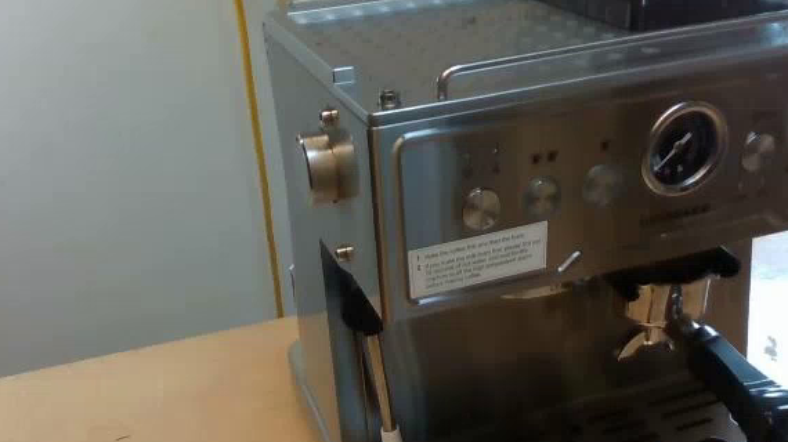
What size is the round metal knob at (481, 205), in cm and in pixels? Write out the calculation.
Real span ≈ 1.9 cm
Endpoints: (481, 188), (481, 229)
Apparent span = 229 − 188 = 41 px
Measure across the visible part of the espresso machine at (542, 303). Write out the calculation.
Real span ≈ 32.3 cm
Endpoints: (299, 322), (748, 288)
Apparent span = √((748 − 299)² + (322 − 288)²) = 450 px
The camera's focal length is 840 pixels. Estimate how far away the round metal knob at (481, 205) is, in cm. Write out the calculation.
Distance = focal length × real span ÷ apparent span = 840 × 1.9 ÷ 41 = 38.9 cm
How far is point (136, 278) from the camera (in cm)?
129.9
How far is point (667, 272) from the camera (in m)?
0.492
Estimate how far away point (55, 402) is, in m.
0.759
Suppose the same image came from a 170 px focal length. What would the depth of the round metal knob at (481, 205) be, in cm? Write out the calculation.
Distance = focal length × real span ÷ apparent span = 170 × 1.9 ÷ 41 = 7.9 cm
